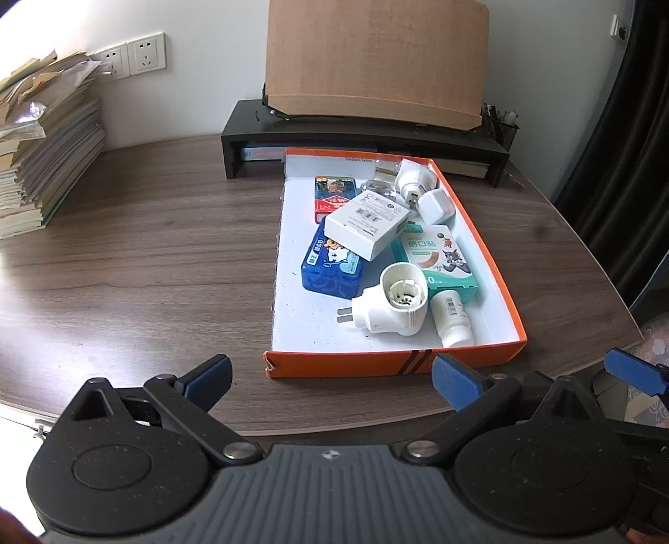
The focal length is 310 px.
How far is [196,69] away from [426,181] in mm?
495

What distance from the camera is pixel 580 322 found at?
0.316 metres

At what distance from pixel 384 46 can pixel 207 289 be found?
1.490ft

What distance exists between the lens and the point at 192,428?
0.215ft

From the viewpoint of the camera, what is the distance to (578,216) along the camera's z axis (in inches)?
28.76

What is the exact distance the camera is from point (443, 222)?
1.296 feet

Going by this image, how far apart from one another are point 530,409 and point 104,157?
0.780 m

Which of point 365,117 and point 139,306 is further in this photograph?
point 365,117

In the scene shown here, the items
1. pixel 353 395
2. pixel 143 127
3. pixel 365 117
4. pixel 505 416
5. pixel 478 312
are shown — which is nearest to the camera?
pixel 505 416

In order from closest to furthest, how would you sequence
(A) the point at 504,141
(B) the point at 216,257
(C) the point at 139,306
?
(C) the point at 139,306, (B) the point at 216,257, (A) the point at 504,141

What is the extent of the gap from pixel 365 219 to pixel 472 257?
0.451ft

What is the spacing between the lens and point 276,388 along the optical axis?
0.803 feet

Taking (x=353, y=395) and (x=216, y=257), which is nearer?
(x=353, y=395)

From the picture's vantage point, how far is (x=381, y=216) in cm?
30.7

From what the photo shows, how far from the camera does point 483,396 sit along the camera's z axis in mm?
80

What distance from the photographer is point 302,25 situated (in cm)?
35.9

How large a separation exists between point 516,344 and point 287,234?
27.8 centimetres

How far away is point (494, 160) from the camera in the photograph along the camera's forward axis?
48.8cm

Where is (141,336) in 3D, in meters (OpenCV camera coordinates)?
(-0.186, 0.050, 0.260)

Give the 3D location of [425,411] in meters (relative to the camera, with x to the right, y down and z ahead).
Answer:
(0.078, 0.107, 0.238)

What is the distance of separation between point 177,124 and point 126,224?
0.315 meters

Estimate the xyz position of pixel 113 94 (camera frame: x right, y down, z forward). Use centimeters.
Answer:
(-47.1, -40.7, 44.8)

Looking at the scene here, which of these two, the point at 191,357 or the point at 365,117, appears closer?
the point at 191,357
